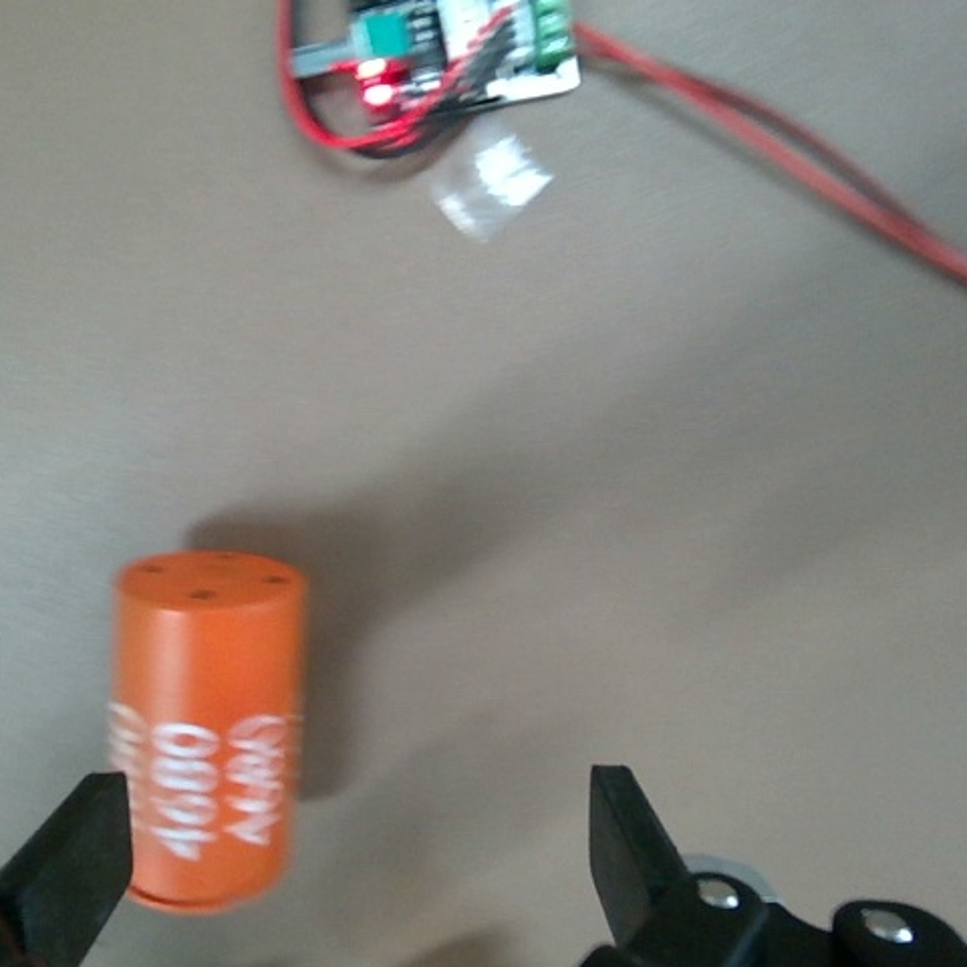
### Are my fingertips within 11 centimetres of the small circuit board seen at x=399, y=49?
A: Yes
B: No
B

### What side-to-side motion aligns the claw with the orange cylinder?
A: left 4 centimetres
B: right 4 centimetres
A

### Self-check: in my camera frame, up or down to aim at the orange cylinder?
A: up
B: down
A

### How far is the orange cylinder beyond where the jaws currently end, along the gripper axis in cm?
2 centimetres

